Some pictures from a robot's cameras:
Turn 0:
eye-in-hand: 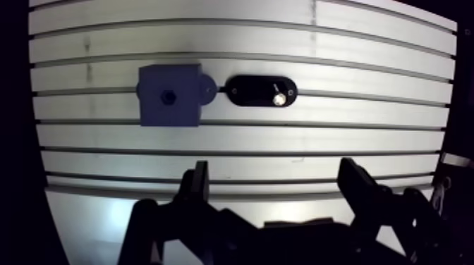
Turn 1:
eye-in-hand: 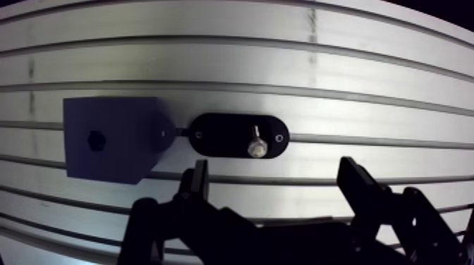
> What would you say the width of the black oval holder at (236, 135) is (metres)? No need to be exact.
0.04 m
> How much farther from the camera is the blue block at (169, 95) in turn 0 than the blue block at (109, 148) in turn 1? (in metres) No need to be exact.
0.11 m
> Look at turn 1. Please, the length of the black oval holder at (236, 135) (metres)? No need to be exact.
0.11 m
